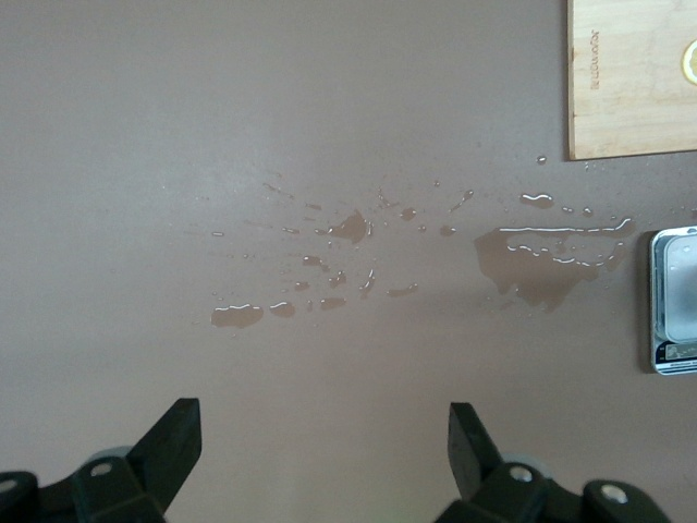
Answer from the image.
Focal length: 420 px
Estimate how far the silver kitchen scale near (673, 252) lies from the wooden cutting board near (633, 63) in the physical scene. 9.6 inches
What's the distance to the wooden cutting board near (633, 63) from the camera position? 20.7 inches
